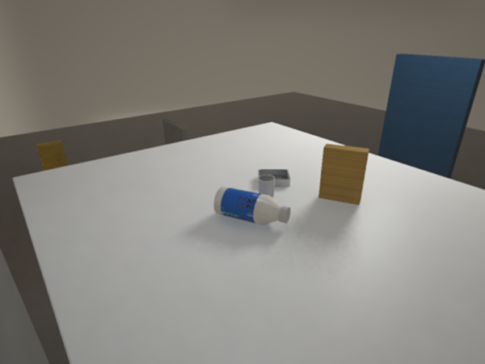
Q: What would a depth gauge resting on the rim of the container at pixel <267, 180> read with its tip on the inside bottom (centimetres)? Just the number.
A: 3.6
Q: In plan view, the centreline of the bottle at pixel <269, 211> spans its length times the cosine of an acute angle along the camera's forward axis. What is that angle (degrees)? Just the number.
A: 63
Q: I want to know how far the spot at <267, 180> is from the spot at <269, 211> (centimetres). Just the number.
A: 15.2
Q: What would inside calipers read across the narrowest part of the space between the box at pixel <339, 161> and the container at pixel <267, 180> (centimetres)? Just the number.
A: 9.5
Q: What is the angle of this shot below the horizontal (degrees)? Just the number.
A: 25
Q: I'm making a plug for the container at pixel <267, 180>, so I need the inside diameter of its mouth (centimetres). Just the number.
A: 3.4
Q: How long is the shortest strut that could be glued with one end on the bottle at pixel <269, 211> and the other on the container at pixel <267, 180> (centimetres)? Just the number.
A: 5.9
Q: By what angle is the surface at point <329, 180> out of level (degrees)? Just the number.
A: 90
